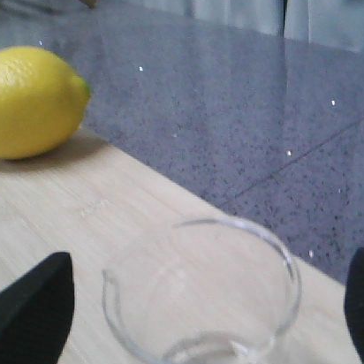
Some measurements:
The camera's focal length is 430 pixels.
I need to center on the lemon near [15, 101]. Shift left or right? left
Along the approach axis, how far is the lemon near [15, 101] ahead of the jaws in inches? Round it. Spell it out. six inches
